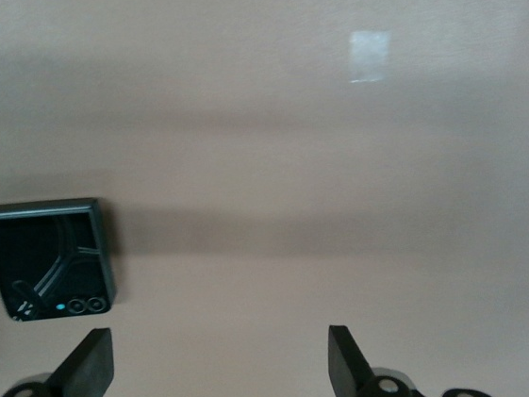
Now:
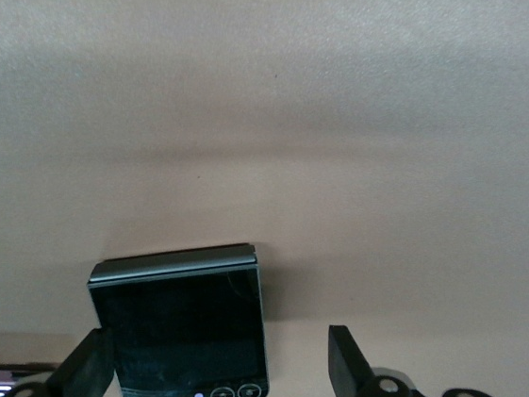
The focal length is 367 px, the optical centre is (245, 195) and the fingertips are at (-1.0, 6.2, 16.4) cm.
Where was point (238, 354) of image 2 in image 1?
[85, 275]
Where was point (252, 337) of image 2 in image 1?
[94, 263]
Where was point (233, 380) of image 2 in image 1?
[83, 295]
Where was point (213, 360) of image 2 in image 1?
[67, 279]
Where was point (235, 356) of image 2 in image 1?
[83, 277]
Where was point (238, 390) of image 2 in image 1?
[87, 302]
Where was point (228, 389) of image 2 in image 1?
[80, 301]
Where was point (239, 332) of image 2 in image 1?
[83, 258]
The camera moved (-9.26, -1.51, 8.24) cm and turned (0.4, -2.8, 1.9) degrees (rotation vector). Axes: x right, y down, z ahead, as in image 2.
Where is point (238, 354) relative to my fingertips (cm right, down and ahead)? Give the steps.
In image 1: (85, 275)
Lens distortion: small
Without the rotation = (85, 275) rotated by (-0.4, 2.8, -1.9) degrees = (108, 281)
Shift in x = 108 - 238 = -130 px
Pixels from centre = 108 - 245 = -137 px
Depth = (focal length * move right - pixels from centre * move ahead) / shift = (367 * (-9.26) - (-137) * 8.24) / (-130) = (-3398.42 - (-1128.88)) / (-130) = -2269.54 / (-130) = 17.5 cm
Right of the camera = (x - centre x) * depth / focal length = (238 - 245) * 17.5 / 367 = -0.3 cm
Down from the camera = (y - centre y) * depth / focal length = (354 - 195) * 17.5 / 367 = 7.6 cm
Offset = (right, down, depth) - fingertips = (-0.3, 7.6, 17.5) - (-1.0, 6.2, 16.4) = (0.7, 1.4, 1.1) cm
Between the fingers? maybe
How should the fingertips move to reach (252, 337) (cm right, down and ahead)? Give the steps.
In image 1: (94, 263)
Lens distortion: small
Without the rotation = (94, 263) rotated by (-0.4, 2.8, -1.9) degrees = (117, 269)
Shift in x = 117 - 252 = -135 px
Pixels from centre = 117 - 245 = -128 px
Depth = (focal length * move right - pixels from centre * move ahead) / shift = (367 * (-9.26) - (-128) * 8.24) / (-135) = (-3398.42 - (-1054.72)) / (-135) = -2343.7 / (-135) = 17.4 cm
Right of the camera = (x - centre x) * depth / focal length = (252 - 245) * 17.4 / 367 = 0.3 cm
Down from the camera = (y - centre y) * depth / focal length = (337 - 195) * 17.4 / 367 = 6.7 cm
Offset = (right, down, depth) - fingertips = (0.3, 6.7, 17.4) - (-1.0, 6.2, 16.4) = (1.3, 0.5, 1.0) cm
Between the fingers? maybe
